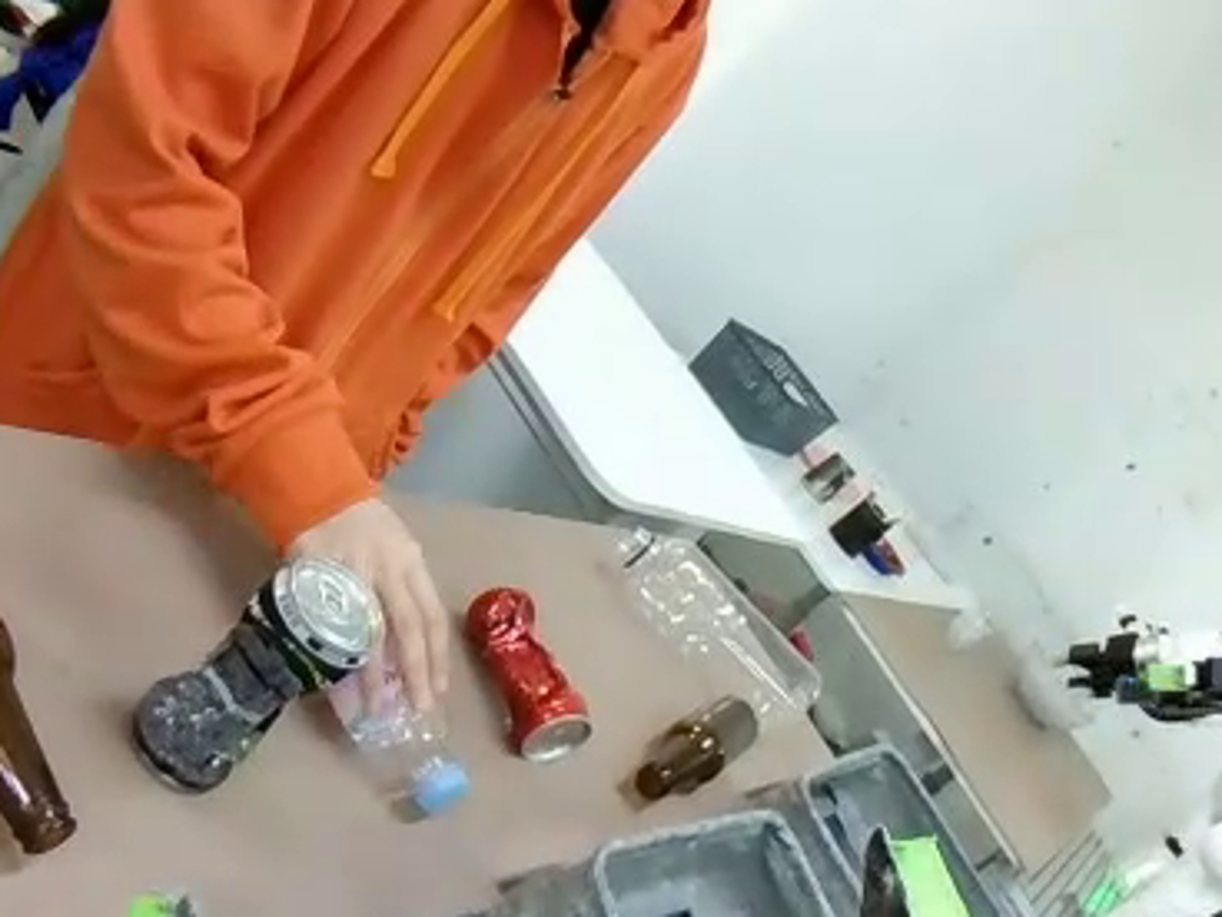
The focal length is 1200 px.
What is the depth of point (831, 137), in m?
2.420
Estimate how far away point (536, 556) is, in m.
1.033
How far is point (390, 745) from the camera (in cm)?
71.1
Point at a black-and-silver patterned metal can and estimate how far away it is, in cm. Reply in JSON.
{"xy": [237, 686], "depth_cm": 54.9}
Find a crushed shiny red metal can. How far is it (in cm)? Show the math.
Position in the image: (526, 672)
Edges: (492, 588), (559, 751)
Apparent span = sqrt((559 - 492)^2 + (751 - 588)^2) = 176 px
Real span ≈ 12.6 cm
Depth = focal length * real span / apparent span = 1200 * 12.6 / 176 = 85.9 cm
